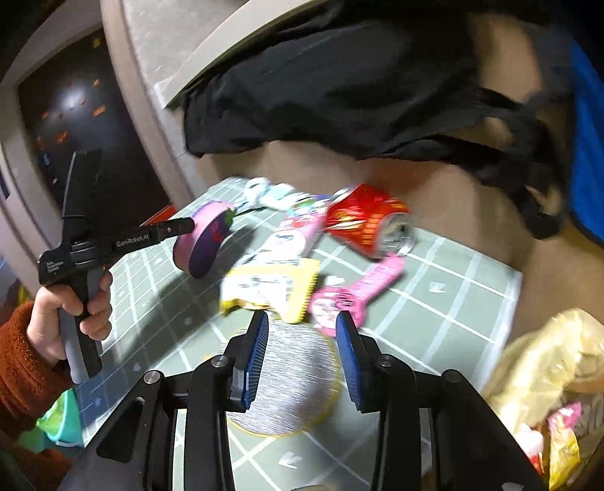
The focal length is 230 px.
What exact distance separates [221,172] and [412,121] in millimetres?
574

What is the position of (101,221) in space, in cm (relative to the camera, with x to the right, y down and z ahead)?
(-182.4, -31.2, 153.3)

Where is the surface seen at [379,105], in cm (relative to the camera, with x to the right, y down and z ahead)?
(7.5, -14.1, 17.6)

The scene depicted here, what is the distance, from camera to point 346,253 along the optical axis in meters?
0.262

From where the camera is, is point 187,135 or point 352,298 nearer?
point 352,298

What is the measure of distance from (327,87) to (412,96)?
0.084 m

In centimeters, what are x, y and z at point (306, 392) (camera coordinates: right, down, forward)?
(0.5, 10.3, 15.5)

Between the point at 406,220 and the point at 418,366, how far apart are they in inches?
5.47

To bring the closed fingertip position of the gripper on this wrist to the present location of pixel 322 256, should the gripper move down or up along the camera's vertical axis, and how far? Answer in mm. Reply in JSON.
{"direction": "up", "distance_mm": 36}

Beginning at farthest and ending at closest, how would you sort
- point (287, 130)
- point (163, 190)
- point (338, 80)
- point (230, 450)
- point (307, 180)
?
point (163, 190) → point (307, 180) → point (287, 130) → point (338, 80) → point (230, 450)

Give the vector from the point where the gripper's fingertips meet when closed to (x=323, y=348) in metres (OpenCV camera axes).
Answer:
(0.019, 0.042, 0.059)

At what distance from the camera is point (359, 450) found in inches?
4.69

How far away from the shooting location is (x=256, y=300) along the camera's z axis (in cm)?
22.7

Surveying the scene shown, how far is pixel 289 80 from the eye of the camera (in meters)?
0.214

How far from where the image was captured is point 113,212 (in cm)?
159.2

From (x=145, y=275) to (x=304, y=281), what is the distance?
0.307m

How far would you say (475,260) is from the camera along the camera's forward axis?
19.8cm

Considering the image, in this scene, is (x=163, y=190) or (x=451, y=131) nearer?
(x=451, y=131)

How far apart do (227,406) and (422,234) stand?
0.262 metres

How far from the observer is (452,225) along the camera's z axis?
0.220 m

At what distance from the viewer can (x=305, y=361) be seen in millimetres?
177

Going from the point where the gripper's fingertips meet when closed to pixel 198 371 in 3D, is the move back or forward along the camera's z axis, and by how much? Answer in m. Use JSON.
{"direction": "back", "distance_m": 0.061}

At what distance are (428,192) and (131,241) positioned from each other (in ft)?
0.959

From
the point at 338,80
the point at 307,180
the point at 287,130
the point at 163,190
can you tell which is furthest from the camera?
the point at 163,190

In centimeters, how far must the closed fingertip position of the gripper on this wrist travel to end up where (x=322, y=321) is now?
7.6

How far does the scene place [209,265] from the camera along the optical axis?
300mm

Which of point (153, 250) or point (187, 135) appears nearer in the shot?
point (153, 250)
